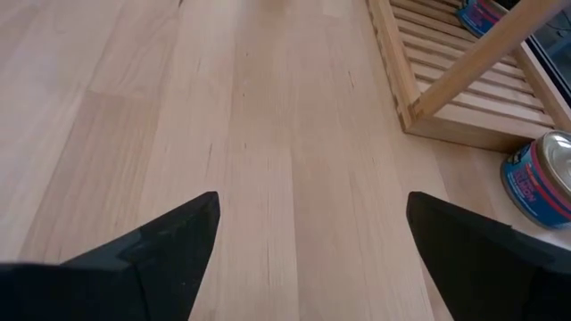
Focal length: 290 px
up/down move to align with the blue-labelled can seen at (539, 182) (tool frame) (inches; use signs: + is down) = +1.8
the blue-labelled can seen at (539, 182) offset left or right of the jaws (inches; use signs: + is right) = +8.0
